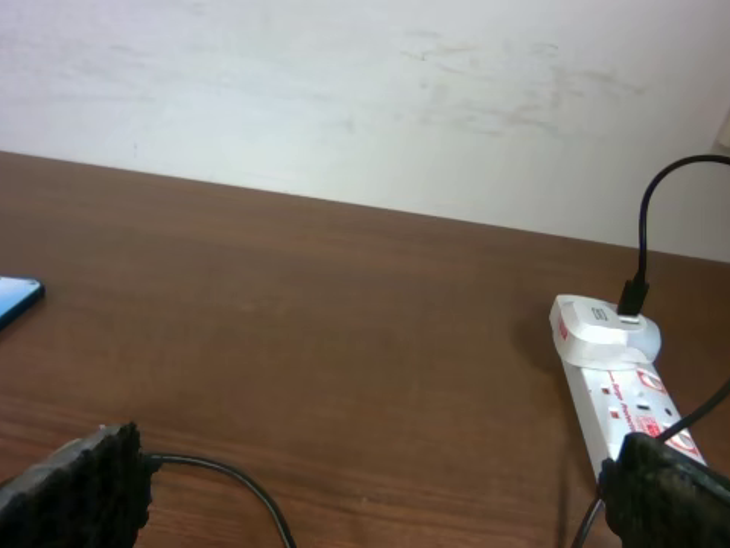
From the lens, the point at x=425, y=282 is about 0.49 metres away.
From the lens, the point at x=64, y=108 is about 0.62 metres away.
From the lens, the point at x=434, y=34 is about 0.52 metres away.
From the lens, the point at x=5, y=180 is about 0.58 metres away.
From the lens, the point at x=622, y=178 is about 0.57 metres away.
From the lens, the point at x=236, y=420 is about 0.31 metres away.
